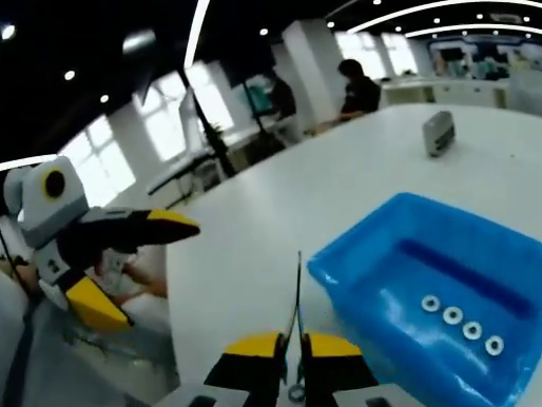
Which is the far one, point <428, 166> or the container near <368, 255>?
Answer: point <428, 166>
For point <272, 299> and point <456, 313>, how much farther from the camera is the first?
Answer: 0.10 m
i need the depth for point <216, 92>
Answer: 3.63 m
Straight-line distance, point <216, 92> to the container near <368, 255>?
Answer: 4.17 m
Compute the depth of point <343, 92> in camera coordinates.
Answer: 3.31 m
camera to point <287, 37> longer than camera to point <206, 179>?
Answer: yep
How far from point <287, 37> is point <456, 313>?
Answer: 4.32 m
